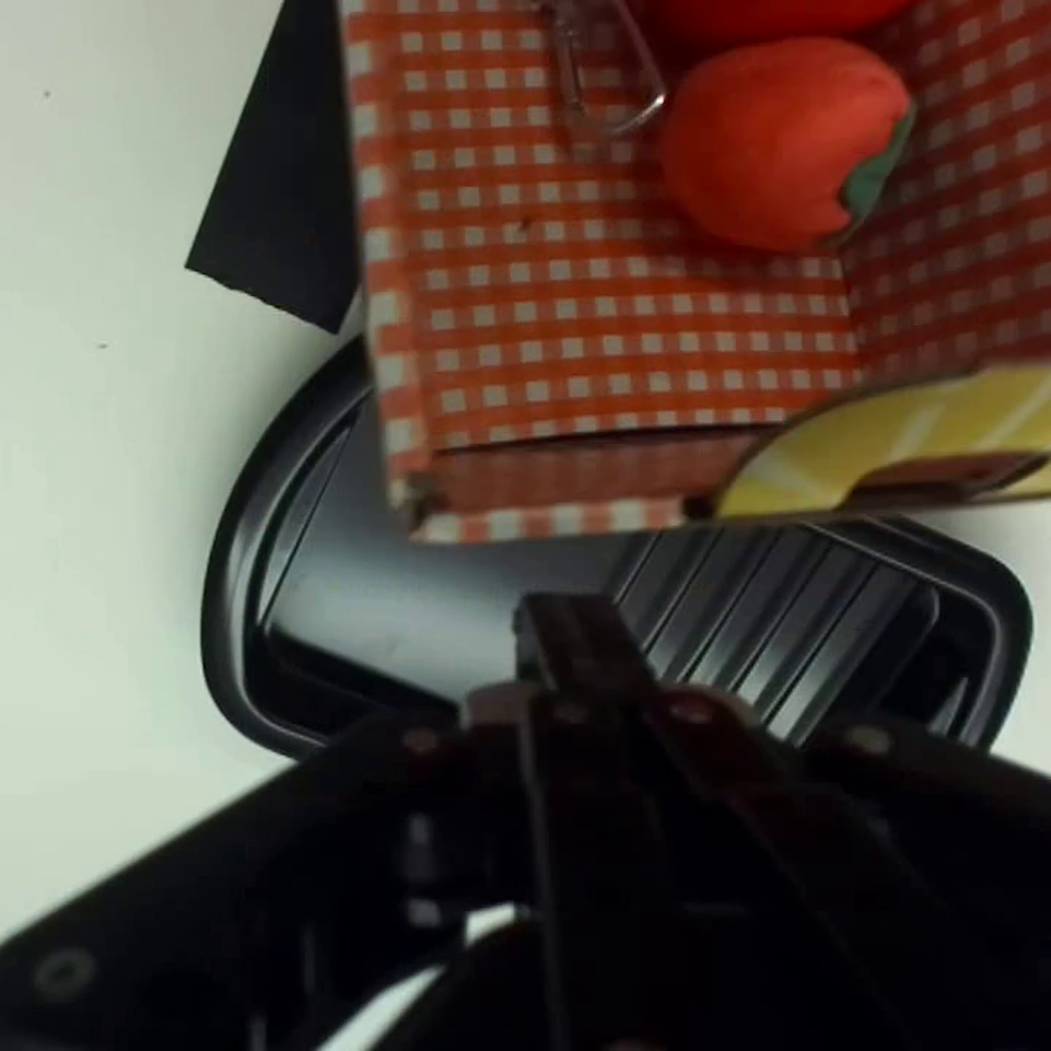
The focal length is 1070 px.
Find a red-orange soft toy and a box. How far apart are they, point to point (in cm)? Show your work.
Red-orange soft toy: at (787, 126), depth ≈ 26.2 cm
Box: at (644, 377), depth ≈ 30.9 cm
Offset across the image ≈ 5.9 cm
Depth offset = 30.9 - 26.2 = 4.7 cm
Distance = √(offset across the image² + depth offset²) = √(5.9² + 4.7²) = 7.5 cm
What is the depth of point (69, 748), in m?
0.39
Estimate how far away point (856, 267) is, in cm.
31.7
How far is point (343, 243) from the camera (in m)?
0.32
